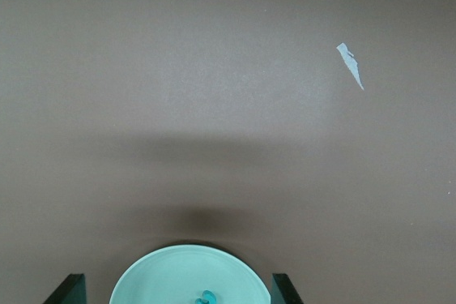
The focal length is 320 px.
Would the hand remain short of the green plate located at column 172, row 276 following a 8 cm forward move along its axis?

Yes

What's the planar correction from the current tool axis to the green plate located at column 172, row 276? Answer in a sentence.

The alignment correction needed for the green plate located at column 172, row 276 in gripper coordinates is 2.2 cm left and 9.3 cm down.

